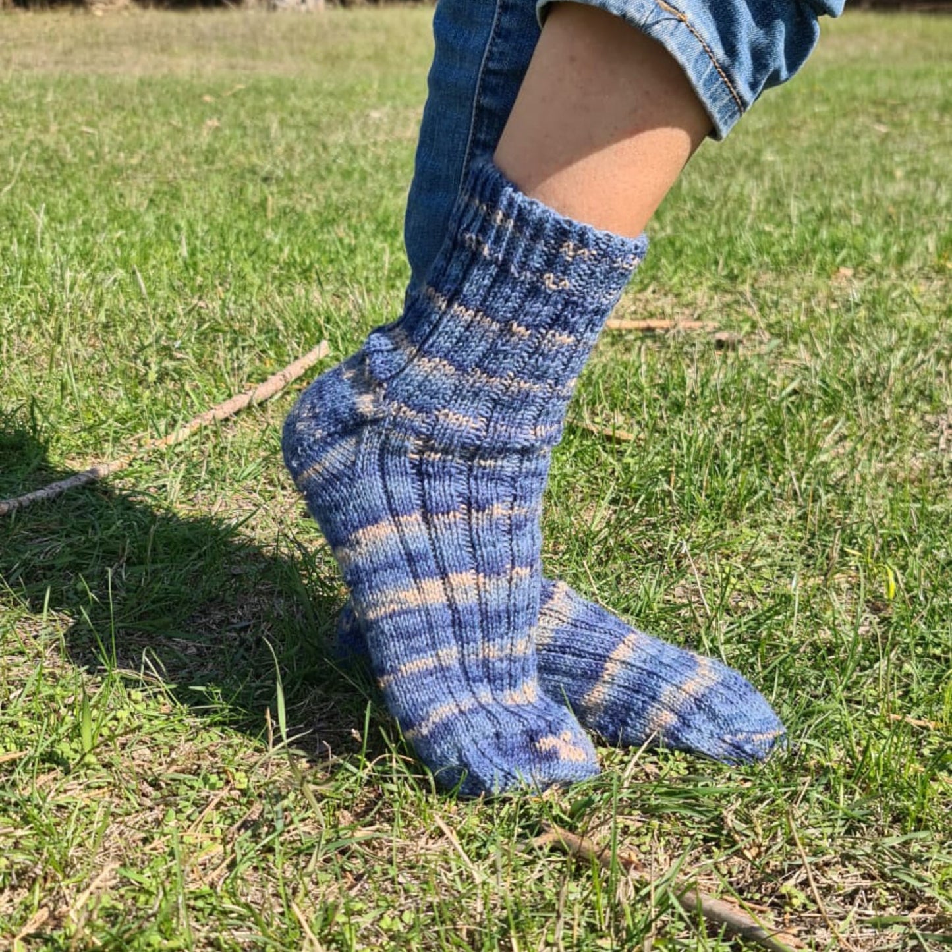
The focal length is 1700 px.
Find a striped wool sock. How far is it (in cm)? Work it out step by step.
Pixel: (464, 481)
Endpoints: (441, 782), (489, 163)
Size in the image = sqrt((489 - 441)^2 + (782 - 163)^2) = 621 px
Actual size ≈ 26.4 cm
Distance from the camera = focal length * actual size / size in the image = 1700 * 26.4 / 621 = 72.3 cm
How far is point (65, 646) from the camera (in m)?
0.785
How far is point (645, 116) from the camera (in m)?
0.650
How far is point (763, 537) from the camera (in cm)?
94.0
